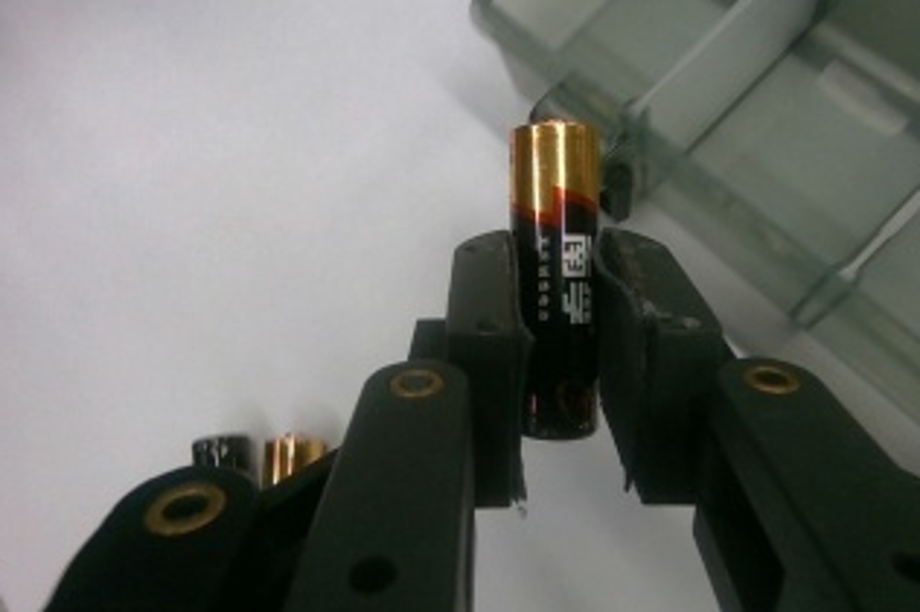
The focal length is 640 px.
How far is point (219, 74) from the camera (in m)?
0.20
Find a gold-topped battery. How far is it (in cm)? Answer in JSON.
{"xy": [554, 147], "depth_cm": 10.0}
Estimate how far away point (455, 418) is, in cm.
6.8
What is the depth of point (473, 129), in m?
0.17
